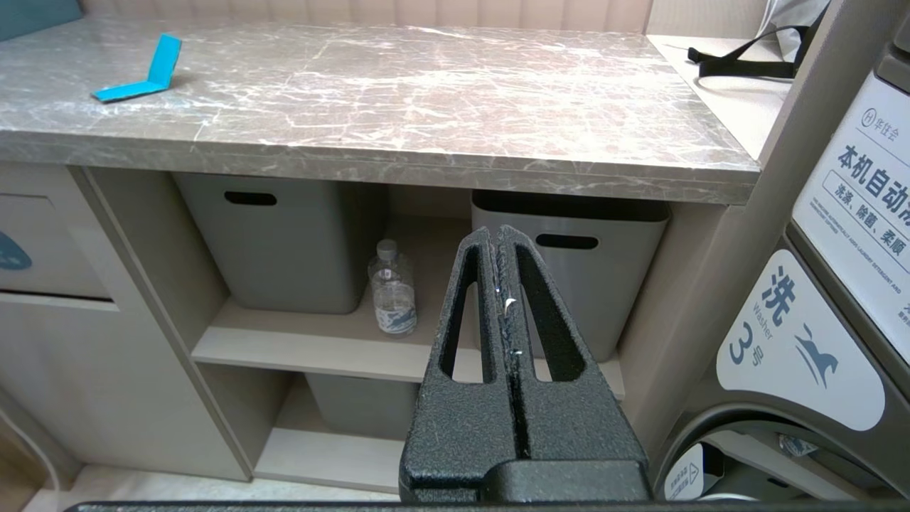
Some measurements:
1. To pick up the bottle, how wide is it across?
0.07 m
2. Please compute the straight-line distance between the bottle near (389, 265) and the washing machine near (791, 429).
0.53 m
3. How far off is the washing machine from whoever took this picture?
0.32 m
4. Need depth of the bottle from the camera.
0.71 m
